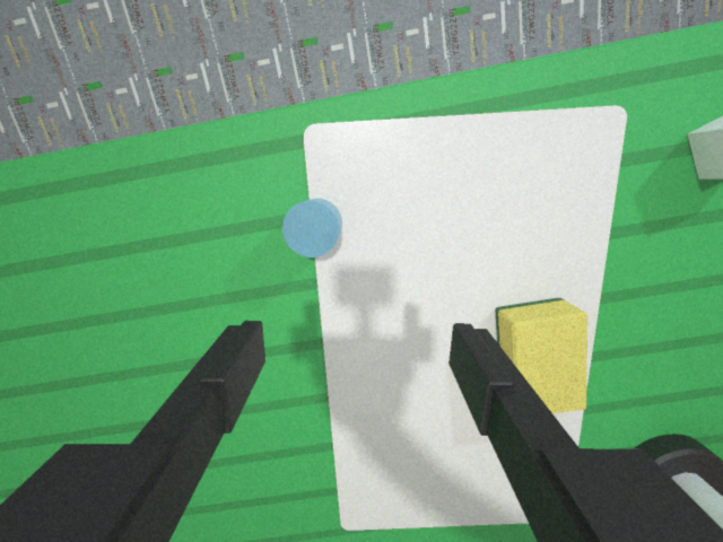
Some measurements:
Is it point (x=453, y=14) or the sponge @ (x=548, y=349) that's closer to the camera?
Weighing point (x=453, y=14) against the sponge @ (x=548, y=349) for camera distance, the nearer is the sponge @ (x=548, y=349).
Taking 40 cm as the threshold, is the cylinder @ (x=312, y=227) beyond it from the camera? Answer yes or no.
no
Depth estimate for point (x=33, y=297), please. I need it in centimetres.
Looking through the camera, point (x=33, y=297) is about 28.2 cm away.
When you look at this photo, can you tell me which of the two, point (x=377, y=417) or point (x=597, y=133), is positioned farther away from the camera that took it?
Of the two, point (x=377, y=417) and point (x=597, y=133), the farther is point (x=377, y=417).
Give the depth of point (x=501, y=138) relative to the camera. I need it in centimetres.
The estimated depth of point (x=501, y=138) from the camera is 24.6 cm.
Camera distance of point (x=524, y=104), in centimetres?
The picture puts point (x=524, y=104) at a depth of 24.1 cm.
